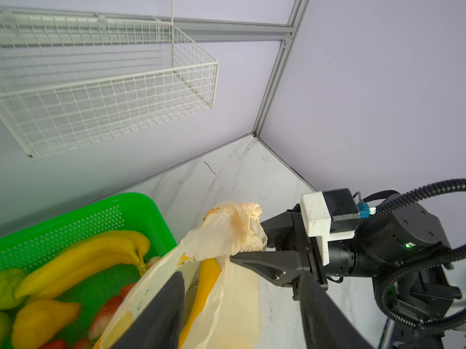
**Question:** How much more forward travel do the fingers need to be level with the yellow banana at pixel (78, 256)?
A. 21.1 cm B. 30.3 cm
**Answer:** A. 21.1 cm

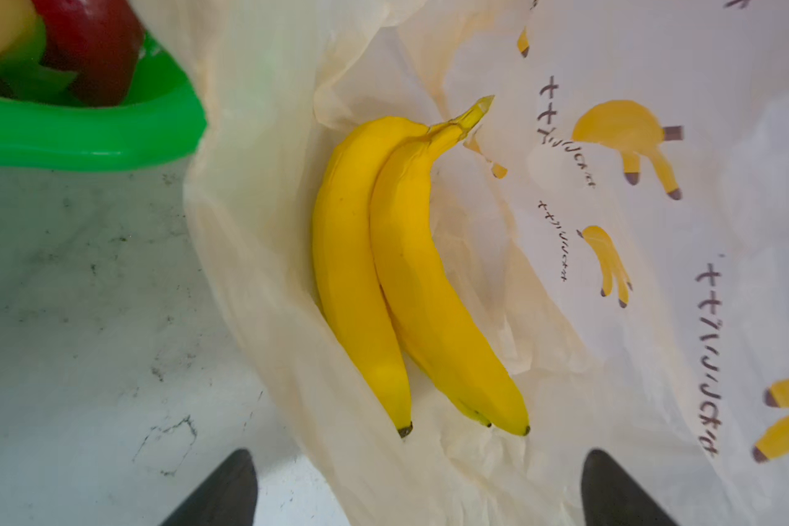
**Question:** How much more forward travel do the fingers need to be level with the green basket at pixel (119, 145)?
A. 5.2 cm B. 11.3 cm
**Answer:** A. 5.2 cm

